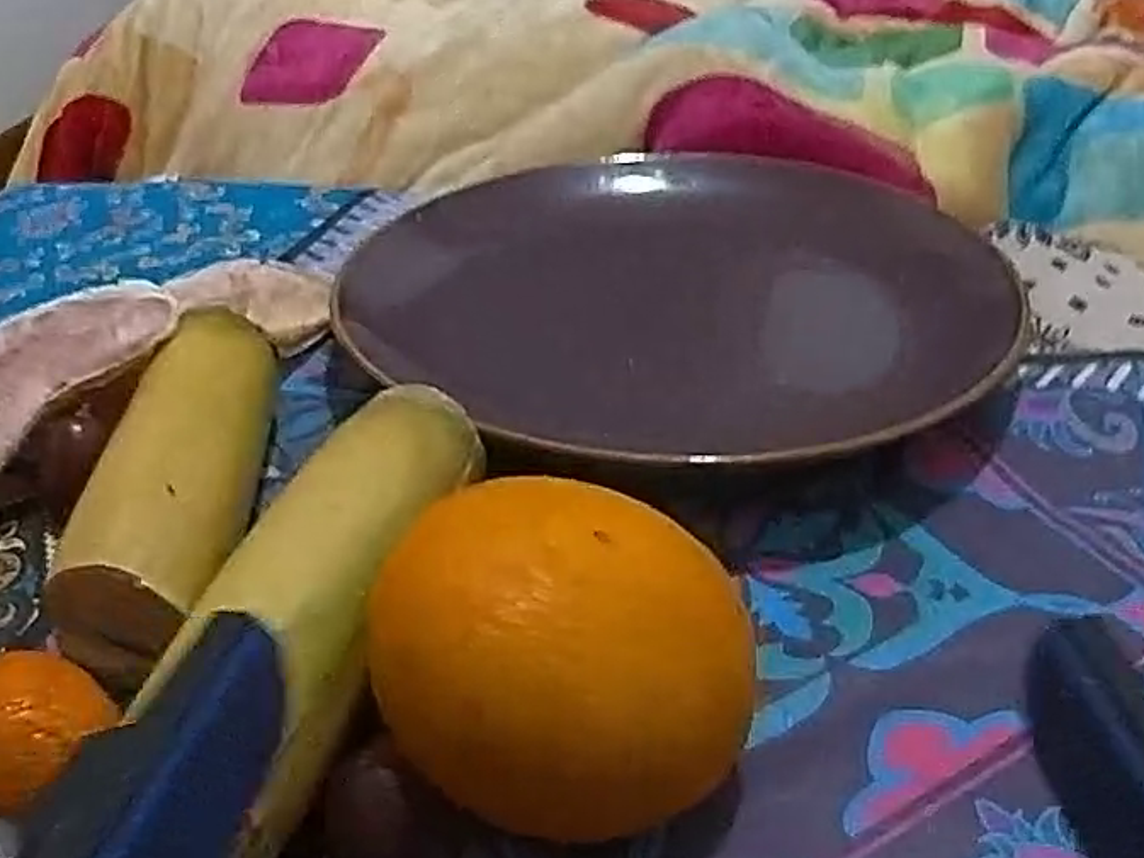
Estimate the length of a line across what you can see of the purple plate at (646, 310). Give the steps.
Actual span ≈ 18.9 cm
Edge pixels: (334, 311), (1025, 311)
Apparent span = 1025 - 334 = 691 px
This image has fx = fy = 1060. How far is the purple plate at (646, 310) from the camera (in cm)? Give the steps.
Distance from the camera = focal length * actual span / apparent span = 1060 * 18.9 / 691 = 29.0 cm
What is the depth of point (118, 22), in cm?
73.9
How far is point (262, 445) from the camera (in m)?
0.24
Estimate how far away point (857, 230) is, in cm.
34.2
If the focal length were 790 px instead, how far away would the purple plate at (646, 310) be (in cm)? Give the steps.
Distance from the camera = focal length * actual span / apparent span = 790 * 18.9 / 691 = 21.6 cm
